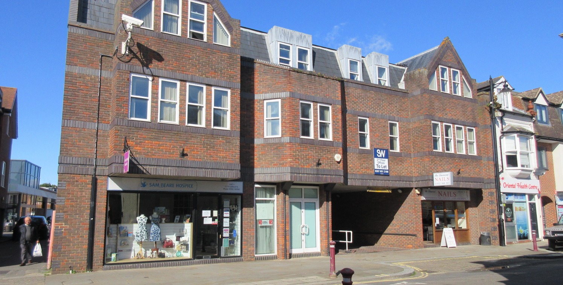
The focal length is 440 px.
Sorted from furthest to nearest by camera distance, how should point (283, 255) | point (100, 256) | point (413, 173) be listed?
point (413, 173), point (283, 255), point (100, 256)

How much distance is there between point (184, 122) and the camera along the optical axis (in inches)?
573

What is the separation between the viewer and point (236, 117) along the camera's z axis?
51.2 ft

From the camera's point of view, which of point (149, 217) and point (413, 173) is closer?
point (149, 217)

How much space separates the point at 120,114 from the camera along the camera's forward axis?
13.5 meters

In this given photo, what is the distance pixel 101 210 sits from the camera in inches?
538

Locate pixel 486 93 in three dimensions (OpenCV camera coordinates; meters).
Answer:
(10.76, -2.58, 23.20)

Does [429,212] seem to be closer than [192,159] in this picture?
No

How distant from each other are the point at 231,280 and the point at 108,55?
8328 mm

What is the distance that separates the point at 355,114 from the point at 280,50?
4.34 meters

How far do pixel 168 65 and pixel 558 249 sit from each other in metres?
18.4

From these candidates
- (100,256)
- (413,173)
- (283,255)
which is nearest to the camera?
(100,256)

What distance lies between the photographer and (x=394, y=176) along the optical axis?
20.2m

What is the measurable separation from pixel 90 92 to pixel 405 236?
48.6ft

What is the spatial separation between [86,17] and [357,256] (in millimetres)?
13359

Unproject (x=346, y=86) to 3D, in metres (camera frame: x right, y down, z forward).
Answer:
(2.85, -2.47, 19.50)

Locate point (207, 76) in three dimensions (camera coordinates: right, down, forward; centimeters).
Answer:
(-257, -231, 1531)

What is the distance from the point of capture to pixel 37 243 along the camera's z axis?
579 inches

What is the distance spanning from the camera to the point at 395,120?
20922 millimetres

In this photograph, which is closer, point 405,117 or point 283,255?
point 283,255

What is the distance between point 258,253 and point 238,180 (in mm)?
2801

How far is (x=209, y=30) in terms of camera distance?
15.8 metres

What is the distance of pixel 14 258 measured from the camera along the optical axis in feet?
60.9
